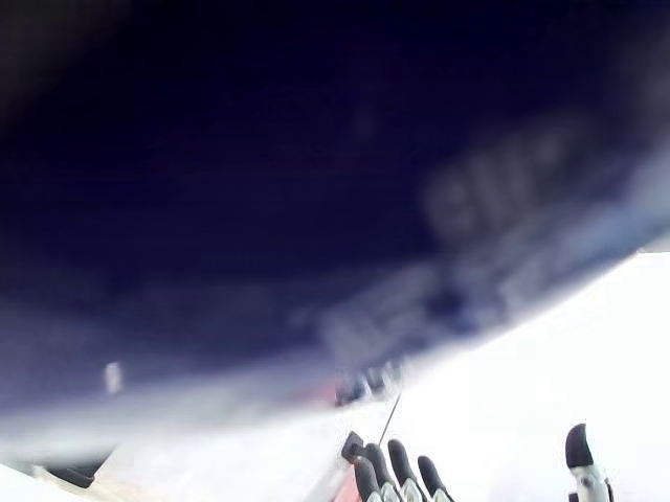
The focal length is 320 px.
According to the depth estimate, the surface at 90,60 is 3.0 inches from the camera.
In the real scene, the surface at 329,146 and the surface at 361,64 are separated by 1.5 inches, point to point.
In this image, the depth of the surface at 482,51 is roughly 4.9 inches.
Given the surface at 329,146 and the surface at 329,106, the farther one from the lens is the surface at 329,146.
